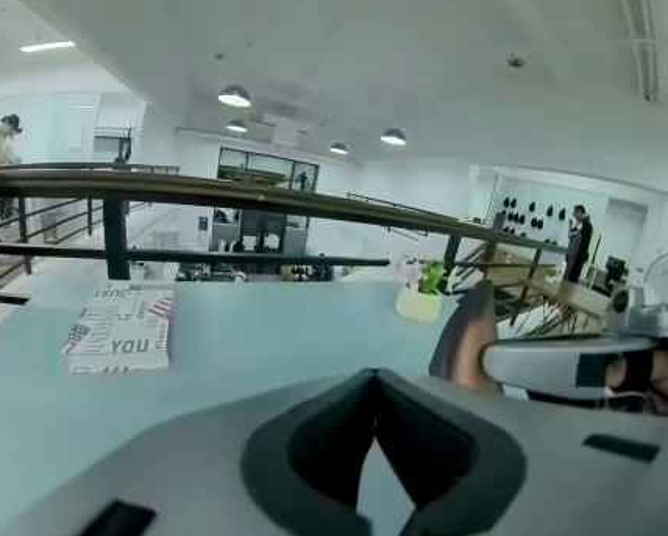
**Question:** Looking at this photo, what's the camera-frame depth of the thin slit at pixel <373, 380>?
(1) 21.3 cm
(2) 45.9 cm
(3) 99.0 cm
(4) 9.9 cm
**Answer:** 4

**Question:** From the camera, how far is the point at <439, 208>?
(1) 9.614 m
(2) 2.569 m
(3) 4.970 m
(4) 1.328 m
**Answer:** 3

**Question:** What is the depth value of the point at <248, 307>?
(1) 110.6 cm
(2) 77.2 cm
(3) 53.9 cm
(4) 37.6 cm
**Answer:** 3

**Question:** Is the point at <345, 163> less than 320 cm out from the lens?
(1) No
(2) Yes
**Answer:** 1

